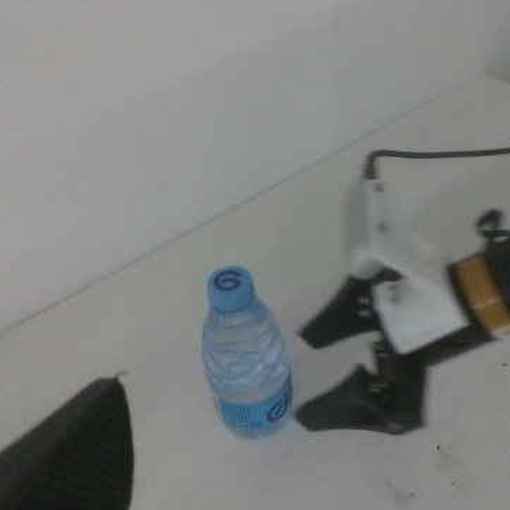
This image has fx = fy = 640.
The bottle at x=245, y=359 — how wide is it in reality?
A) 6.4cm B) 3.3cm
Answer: A
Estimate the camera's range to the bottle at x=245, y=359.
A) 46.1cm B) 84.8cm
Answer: A
